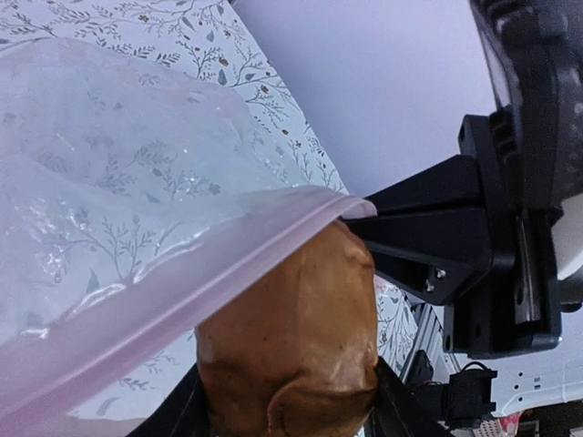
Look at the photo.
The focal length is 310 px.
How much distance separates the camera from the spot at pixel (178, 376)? Close to 21.7 cm.
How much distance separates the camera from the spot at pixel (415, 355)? Close to 47.4 cm.
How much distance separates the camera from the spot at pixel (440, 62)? Close to 38.8 cm.
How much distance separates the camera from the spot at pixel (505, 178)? Close to 9.6 cm.
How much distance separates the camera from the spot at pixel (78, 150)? Close to 21.9 cm.
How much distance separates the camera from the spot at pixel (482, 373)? Close to 33.3 cm.
